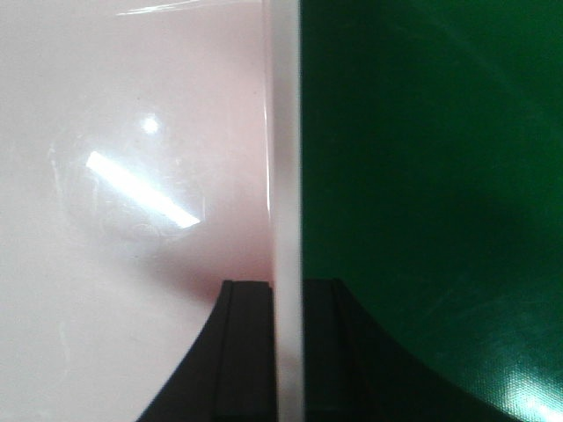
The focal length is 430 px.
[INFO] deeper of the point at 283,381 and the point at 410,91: the point at 410,91
